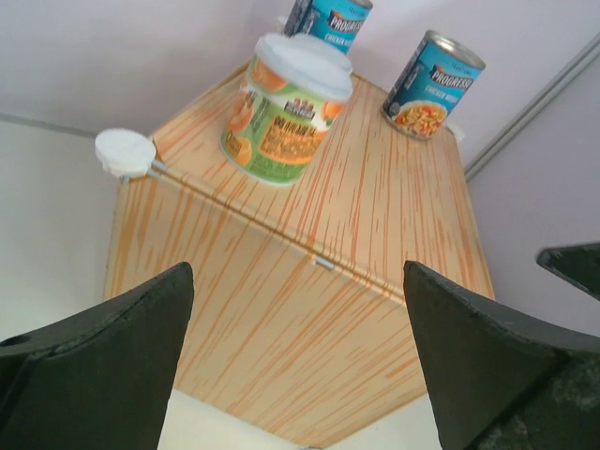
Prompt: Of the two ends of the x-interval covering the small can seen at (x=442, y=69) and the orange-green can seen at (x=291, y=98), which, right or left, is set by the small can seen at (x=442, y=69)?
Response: right

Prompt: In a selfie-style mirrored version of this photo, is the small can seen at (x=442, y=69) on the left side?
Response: yes

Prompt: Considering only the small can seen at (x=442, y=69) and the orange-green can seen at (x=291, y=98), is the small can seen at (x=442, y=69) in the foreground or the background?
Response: the background

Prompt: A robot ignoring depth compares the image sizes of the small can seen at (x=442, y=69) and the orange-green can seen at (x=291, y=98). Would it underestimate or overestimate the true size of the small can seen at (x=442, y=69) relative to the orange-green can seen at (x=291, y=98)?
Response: underestimate

